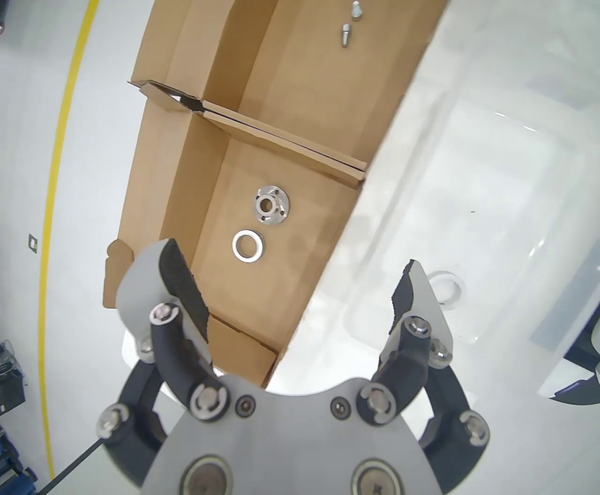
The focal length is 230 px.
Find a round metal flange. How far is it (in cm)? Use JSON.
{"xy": [272, 201], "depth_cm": 30.5}
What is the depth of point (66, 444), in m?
2.07
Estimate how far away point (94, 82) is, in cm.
117.4
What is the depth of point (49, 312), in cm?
164.5
